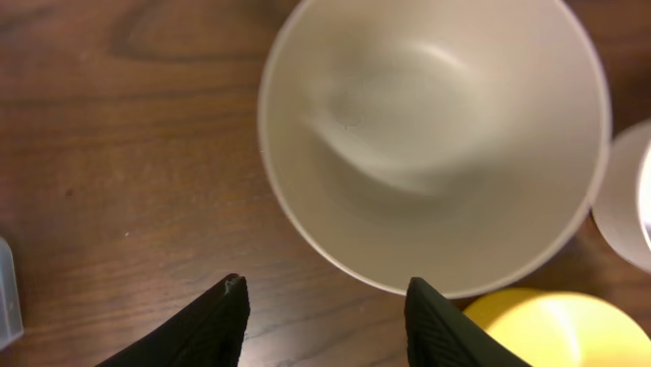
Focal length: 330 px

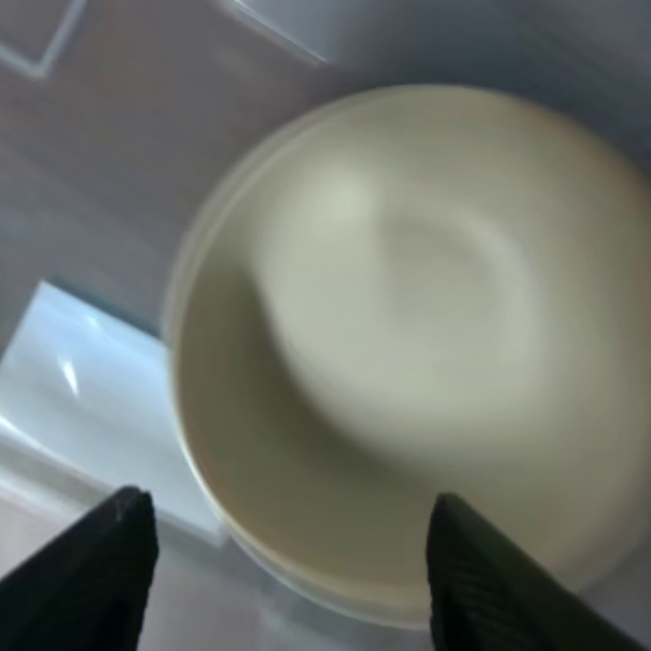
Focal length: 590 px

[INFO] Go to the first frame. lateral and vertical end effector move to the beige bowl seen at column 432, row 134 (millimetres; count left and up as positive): [-74, 8]
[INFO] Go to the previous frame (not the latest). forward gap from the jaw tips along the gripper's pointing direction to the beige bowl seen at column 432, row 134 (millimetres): 145
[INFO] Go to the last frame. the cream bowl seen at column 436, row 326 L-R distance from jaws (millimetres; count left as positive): -59
